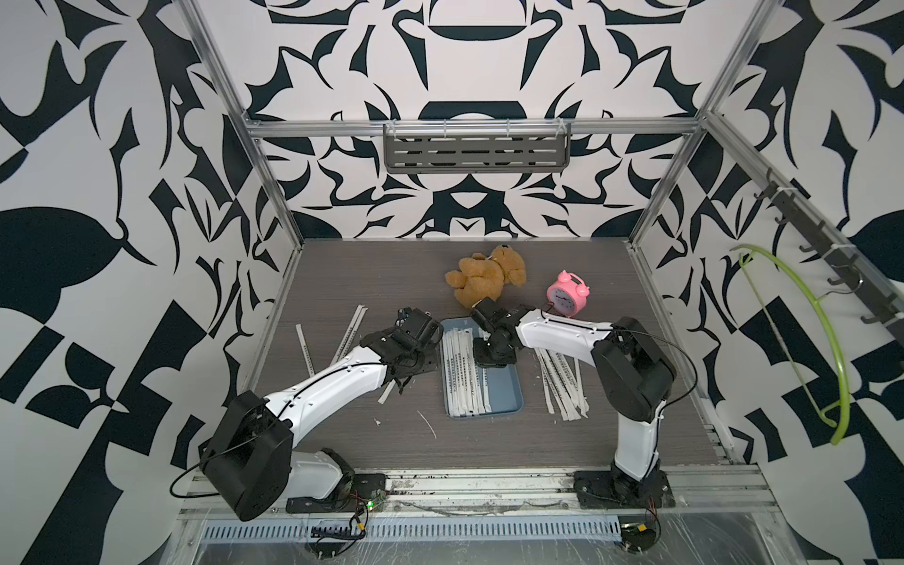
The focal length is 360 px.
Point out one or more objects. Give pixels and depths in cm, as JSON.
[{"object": "pink alarm clock", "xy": [569, 289], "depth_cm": 98.1}, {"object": "lone wrapped straw", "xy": [300, 331], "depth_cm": 100.2}]
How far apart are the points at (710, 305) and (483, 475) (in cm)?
71.6
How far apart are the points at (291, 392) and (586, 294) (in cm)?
76.3
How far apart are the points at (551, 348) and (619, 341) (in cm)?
11.5
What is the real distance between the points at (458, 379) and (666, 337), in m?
0.61
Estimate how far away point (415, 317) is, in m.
0.67
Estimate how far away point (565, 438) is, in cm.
83.9
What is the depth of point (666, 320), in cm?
109.2
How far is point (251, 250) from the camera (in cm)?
100.8
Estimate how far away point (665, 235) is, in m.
1.12
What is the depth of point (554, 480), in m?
0.78
